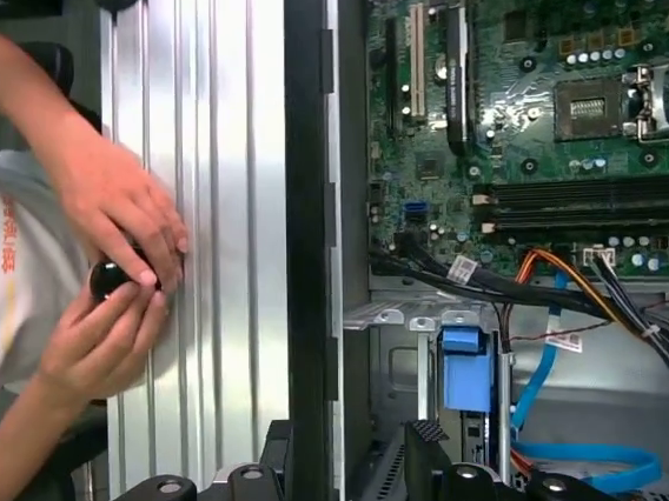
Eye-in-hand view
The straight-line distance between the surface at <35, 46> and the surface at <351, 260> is 22.3 inches.
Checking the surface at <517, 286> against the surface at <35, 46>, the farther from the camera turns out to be the surface at <35, 46>.
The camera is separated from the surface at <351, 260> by 12.6 inches.
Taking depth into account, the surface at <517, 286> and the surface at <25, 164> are 31.4 inches apart.
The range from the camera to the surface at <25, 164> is 29.7 inches.
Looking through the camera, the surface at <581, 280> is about 11.4 inches away.
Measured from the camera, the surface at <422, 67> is 13.9 inches away.
